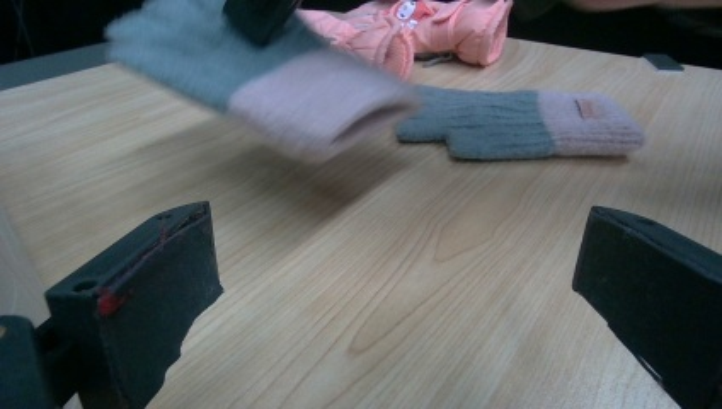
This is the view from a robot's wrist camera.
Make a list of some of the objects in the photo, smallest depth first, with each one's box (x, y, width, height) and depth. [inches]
1. small black object: [0, 203, 223, 206]; 2.7 in
2. small black object: [572, 206, 150, 203]; 3.1 in
3. pink plush bag: [298, 0, 215, 78]; 11.9 in
4. small black object: [644, 53, 41, 19]; 14.2 in

